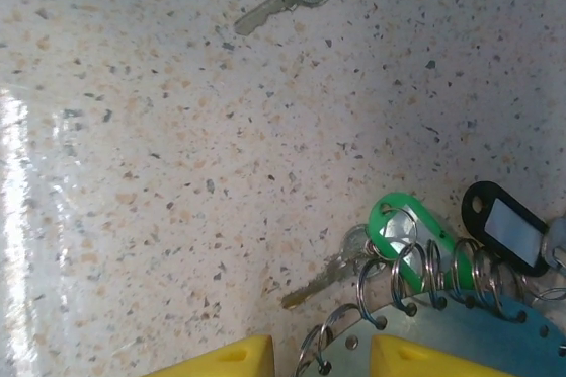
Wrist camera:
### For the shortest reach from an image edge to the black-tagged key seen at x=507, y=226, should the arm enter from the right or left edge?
right

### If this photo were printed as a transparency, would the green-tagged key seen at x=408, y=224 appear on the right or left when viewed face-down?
left

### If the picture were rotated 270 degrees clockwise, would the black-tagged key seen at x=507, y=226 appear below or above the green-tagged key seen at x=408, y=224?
above

